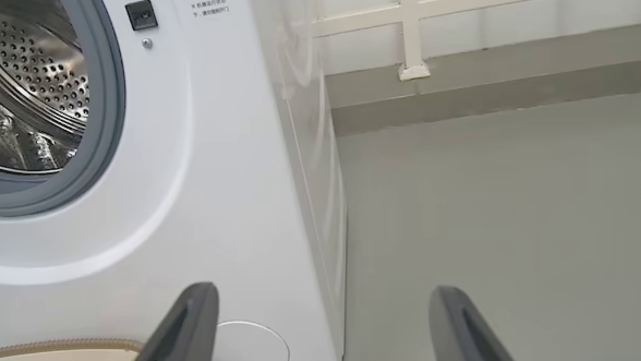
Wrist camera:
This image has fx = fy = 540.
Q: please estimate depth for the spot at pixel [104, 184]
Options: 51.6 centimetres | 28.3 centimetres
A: 51.6 centimetres
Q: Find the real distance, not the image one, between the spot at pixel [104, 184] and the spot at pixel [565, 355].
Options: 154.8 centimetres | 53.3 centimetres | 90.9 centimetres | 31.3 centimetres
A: 53.3 centimetres
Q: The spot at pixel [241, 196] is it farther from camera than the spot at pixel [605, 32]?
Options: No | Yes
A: No
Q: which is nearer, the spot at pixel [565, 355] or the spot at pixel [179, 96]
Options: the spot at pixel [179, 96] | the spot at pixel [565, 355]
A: the spot at pixel [179, 96]
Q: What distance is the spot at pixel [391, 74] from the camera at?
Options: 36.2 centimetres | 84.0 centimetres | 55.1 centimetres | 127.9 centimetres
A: 127.9 centimetres
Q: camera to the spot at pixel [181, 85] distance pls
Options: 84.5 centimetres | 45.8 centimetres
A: 45.8 centimetres
